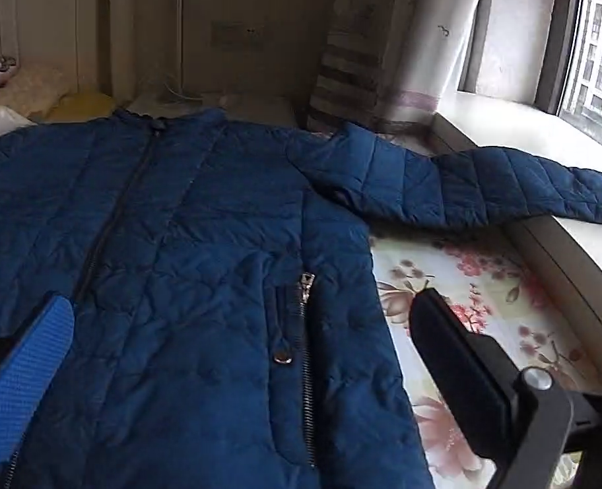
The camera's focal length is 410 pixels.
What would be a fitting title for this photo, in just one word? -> Jacket
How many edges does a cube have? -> A cube has twelve edges.
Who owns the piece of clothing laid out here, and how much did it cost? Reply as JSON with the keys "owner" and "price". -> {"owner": "can't tell from the photo", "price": "can't tell from the photo"}
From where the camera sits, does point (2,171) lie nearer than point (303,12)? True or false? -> true
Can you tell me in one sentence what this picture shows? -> A blue quilted jacket with zips lies spread out on a floral-patterned surface beside a window, with parts of a gripper at the edges of the view.
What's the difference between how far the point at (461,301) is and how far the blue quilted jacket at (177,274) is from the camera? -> 54 mm
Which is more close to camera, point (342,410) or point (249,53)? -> point (342,410)
